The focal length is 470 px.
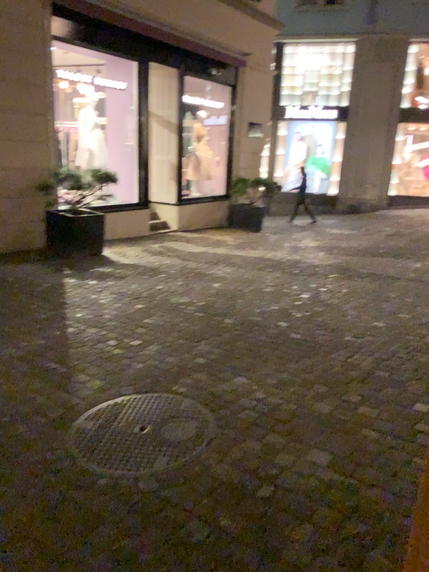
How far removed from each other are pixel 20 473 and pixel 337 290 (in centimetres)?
351

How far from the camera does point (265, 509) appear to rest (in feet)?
5.66

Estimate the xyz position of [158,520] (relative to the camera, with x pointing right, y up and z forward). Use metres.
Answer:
(-0.20, -0.86, 1.67)

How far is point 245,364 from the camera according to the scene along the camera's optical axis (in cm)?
299

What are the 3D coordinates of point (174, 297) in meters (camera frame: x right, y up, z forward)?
(-0.37, -0.16, 4.39)

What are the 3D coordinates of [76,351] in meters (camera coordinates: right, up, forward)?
(-0.92, -0.48, 3.15)

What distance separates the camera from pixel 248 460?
78.6 inches

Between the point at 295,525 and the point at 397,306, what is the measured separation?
9.94 feet

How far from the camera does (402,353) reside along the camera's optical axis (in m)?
3.24

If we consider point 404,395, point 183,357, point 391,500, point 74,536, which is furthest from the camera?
point 183,357

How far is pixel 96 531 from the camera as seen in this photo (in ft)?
5.35

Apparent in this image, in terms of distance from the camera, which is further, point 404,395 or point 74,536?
point 404,395

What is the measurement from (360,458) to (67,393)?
1.54 meters

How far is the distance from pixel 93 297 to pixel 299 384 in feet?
7.56

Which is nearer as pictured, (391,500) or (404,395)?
(391,500)

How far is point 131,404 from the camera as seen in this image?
2.46 meters

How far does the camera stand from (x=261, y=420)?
7.59 ft

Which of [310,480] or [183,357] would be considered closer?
[310,480]

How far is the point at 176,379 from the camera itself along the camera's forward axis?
275cm

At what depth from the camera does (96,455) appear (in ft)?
6.70

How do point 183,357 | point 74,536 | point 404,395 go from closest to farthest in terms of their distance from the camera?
point 74,536, point 404,395, point 183,357

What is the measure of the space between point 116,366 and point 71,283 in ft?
6.75

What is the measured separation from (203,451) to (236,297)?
2.45m
